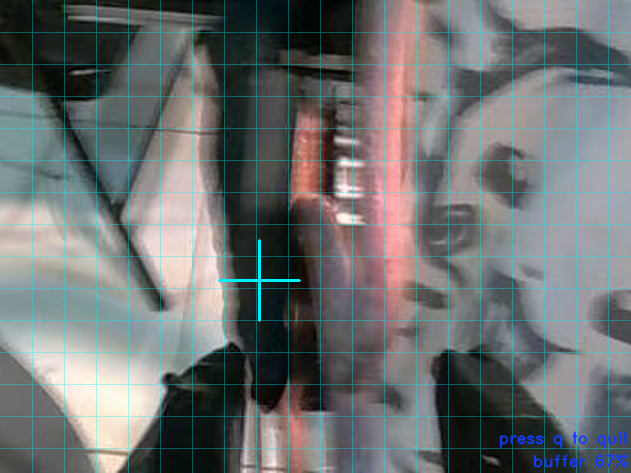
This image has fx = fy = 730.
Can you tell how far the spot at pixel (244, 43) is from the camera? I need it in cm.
12.8 cm
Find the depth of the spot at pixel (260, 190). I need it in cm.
12.1 cm
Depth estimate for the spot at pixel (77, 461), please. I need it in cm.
42.5 cm
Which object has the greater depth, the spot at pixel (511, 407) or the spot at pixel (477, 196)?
The spot at pixel (477, 196)
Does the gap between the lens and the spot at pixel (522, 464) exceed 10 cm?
No
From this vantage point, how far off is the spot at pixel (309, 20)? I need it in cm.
13.2 cm
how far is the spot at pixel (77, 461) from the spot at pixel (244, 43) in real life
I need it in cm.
36.6 cm
